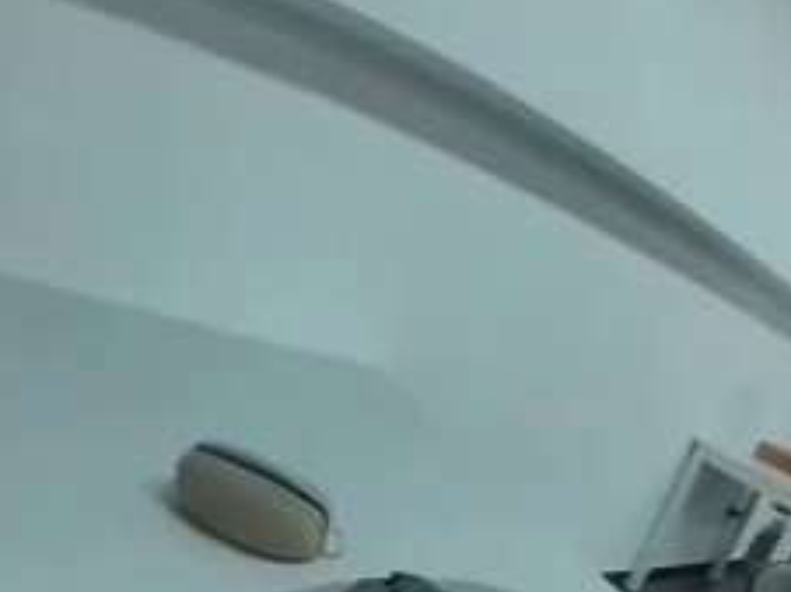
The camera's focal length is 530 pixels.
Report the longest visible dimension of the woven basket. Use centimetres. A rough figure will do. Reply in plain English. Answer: I can't spot any woven basket.
